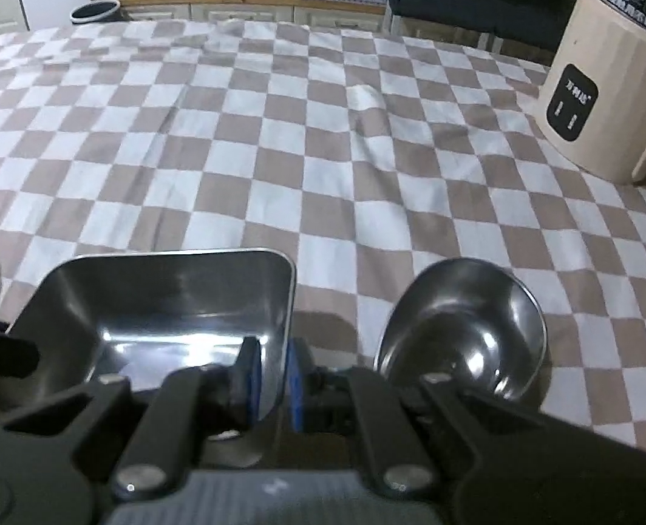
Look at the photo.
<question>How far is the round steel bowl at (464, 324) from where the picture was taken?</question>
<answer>Depth: 25.6 centimeters.</answer>
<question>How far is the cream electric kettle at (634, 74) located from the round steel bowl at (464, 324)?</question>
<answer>Close to 27.4 centimeters.</answer>
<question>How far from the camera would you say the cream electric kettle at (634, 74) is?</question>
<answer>About 29.7 centimeters from the camera.</answer>
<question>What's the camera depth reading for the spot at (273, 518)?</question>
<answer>I'd say 5.0 centimeters.</answer>
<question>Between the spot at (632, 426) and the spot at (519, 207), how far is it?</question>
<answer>About 19.3 centimeters apart.</answer>
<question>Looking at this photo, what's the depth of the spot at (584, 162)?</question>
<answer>37.9 centimeters.</answer>
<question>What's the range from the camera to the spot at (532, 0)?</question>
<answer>Maybe 157.3 centimeters.</answer>
